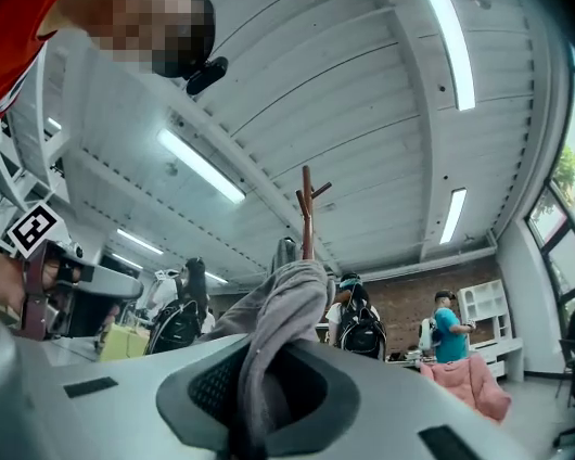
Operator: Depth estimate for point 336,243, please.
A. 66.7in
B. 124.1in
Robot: B
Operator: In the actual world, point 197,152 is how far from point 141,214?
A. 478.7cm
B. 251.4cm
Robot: B
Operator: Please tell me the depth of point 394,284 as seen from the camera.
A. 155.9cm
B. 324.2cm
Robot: B
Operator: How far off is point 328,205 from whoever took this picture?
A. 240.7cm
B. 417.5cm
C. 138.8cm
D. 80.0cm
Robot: A
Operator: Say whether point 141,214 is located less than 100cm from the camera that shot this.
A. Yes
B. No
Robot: B
